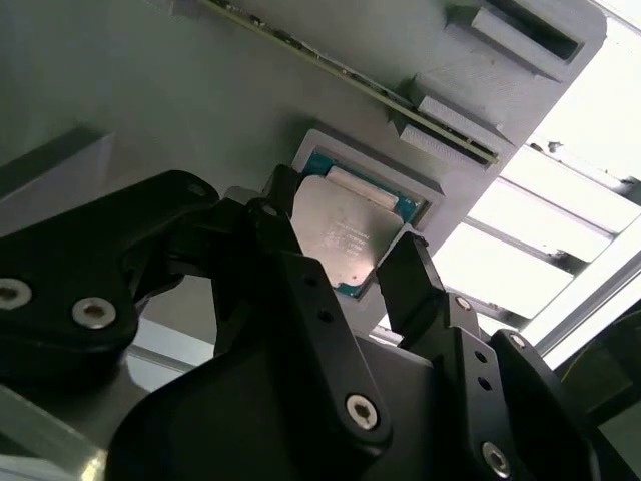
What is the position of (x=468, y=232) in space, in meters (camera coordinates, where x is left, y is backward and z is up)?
(-0.067, -0.177, 0.002)

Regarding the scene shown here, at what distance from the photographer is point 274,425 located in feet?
0.206

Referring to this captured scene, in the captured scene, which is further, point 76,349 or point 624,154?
point 624,154

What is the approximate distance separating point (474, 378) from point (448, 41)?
0.351 ft

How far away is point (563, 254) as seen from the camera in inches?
7.20

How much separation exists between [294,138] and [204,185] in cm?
5.5

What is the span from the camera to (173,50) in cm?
13.8

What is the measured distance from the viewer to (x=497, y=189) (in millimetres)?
166

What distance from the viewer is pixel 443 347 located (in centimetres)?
9.7

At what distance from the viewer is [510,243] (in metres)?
0.179

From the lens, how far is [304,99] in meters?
0.144

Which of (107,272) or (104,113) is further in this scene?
(104,113)

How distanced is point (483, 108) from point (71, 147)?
0.148m

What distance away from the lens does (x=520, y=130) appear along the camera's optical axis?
145mm

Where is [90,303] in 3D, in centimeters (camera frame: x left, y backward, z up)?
(3.6, -6.2, -1.0)

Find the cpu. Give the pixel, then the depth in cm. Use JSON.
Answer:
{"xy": [346, 231], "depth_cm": 15.5}

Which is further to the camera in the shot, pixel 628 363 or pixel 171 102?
pixel 628 363
